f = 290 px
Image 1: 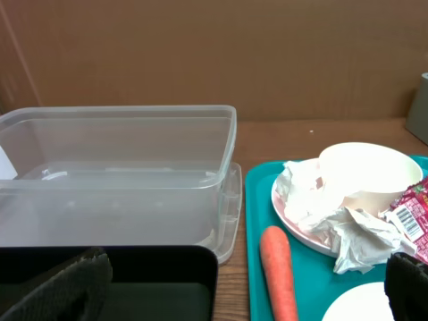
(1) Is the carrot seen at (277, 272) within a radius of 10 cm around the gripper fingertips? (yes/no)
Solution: no
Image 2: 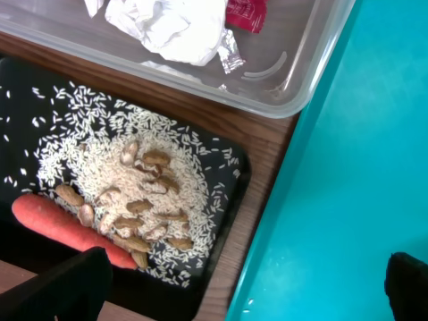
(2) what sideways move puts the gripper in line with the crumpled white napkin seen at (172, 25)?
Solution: left by 5.3 cm
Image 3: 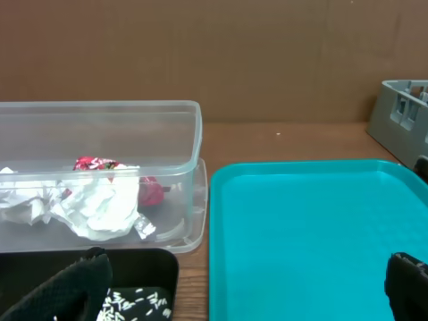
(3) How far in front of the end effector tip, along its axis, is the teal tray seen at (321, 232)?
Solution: ~20.0 cm
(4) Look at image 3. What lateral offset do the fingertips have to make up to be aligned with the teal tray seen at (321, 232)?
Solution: right by 8.5 cm
